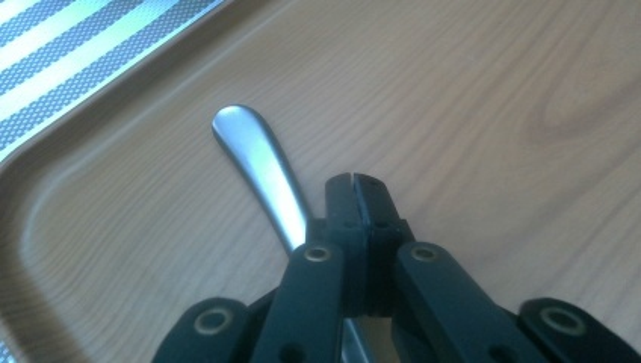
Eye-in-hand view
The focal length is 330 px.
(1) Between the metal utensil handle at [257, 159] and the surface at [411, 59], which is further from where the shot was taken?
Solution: the surface at [411, 59]
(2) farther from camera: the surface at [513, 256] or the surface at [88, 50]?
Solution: the surface at [88, 50]
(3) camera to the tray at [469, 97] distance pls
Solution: around 129 mm
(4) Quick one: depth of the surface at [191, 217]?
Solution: around 114 mm
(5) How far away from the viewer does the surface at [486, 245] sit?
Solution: around 111 mm
